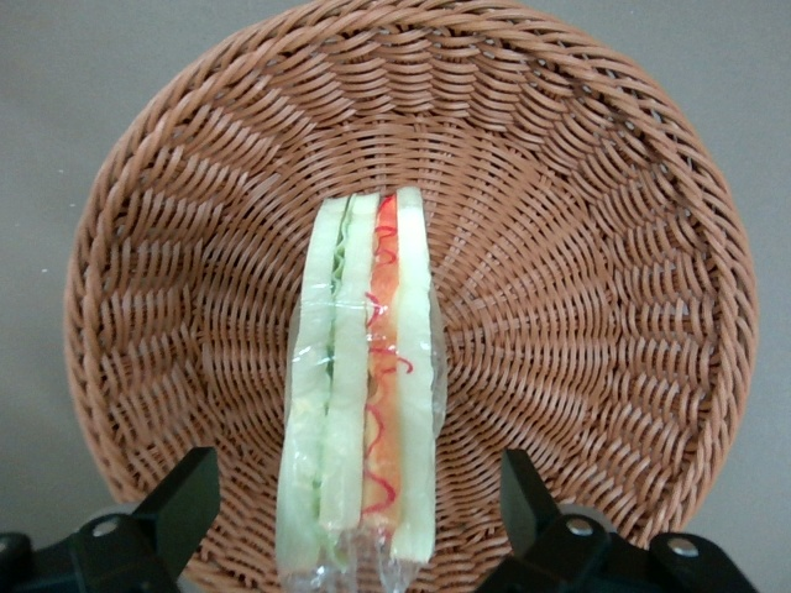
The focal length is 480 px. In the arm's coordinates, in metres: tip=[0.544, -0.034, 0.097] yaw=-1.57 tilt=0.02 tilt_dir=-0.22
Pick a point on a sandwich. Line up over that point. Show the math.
Sandwich: at (365, 395)
Spot straight below the gripper: (363, 456)
Gap right in the image ≈ 0.001 m
Gap up in the image ≈ 0.021 m
Image right, in the arm's axes = (cos(yaw), sin(yaw)) = (cos(-1.57), sin(-1.57)) = (0.001, -1.000)
Image up, in the arm's axes = (-sin(yaw), cos(yaw)) = (1.000, 0.001)
Move = gap right · image right + gap up · image up = 0.001 · (0.001, -1.000) + 0.021 · (1.000, 0.001) = (0.021, -0.001) m
New position = tip + move = (0.544, -0.034) + (0.021, -0.001) = (0.565, -0.035) m
Distance to move = √(0.021² + (-0.001)²) = 0.021 m
Lined up to begin with (within 0.02 m)? 0.021 ≥ 0.02, so no
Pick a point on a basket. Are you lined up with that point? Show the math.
Basket: at (593, 247)
Spot straight below the gripper: (363, 456)
Gap right in the image ≈ 0.109 m
Gap up in the image ≈ 0.066 m
Image right, in the arm's axes = (cos(yaw), sin(yaw)) = (cos(-1.57), sin(-1.57)) = (0.001, -1.000)
Image up, in the arm's axes = (-sin(yaw), cos(yaw)) = (1.000, 0.001)
Move = gap right · image right + gap up · image up = 0.109 · (0.001, -1.000) + 0.066 · (1.000, 0.001) = (0.066, -0.109) m
New position = tip + move = (0.544, -0.034) + (0.066, -0.109) = (0.610, -0.143) m
Distance to move = √(0.066² + (-0.109)²) = 0.127 m
Lined up (within 0.02 m)? 0.127 ≥ 0.02, so no
